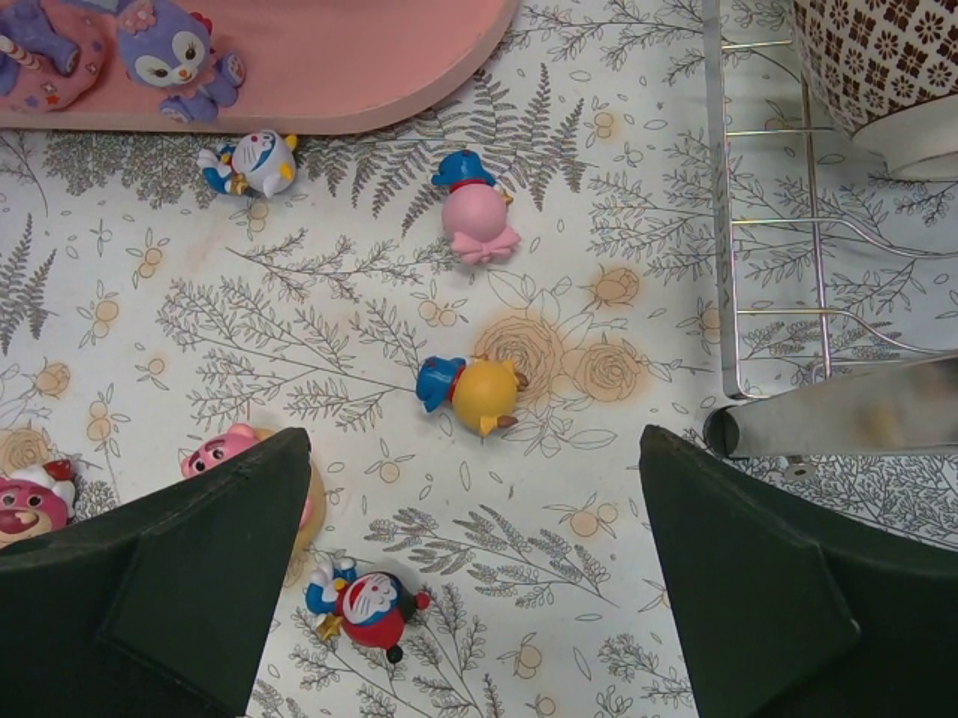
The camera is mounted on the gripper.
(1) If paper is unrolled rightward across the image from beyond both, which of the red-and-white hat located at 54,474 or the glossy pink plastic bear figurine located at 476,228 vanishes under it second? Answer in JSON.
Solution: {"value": "the glossy pink plastic bear figurine"}
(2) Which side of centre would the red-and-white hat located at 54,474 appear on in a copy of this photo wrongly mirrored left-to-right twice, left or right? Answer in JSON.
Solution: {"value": "left"}
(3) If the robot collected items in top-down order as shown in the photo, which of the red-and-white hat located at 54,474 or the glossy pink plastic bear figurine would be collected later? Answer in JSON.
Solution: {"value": "the red-and-white hat"}
